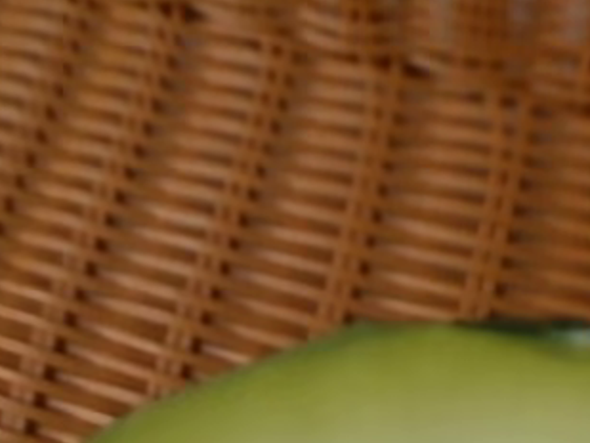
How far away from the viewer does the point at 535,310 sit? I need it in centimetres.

21.7 centimetres

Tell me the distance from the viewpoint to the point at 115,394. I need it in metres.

0.223 metres

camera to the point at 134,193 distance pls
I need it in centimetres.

23.3 centimetres

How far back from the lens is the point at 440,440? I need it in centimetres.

8.4 centimetres

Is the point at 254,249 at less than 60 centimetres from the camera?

Yes

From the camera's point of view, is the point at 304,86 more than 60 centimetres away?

No

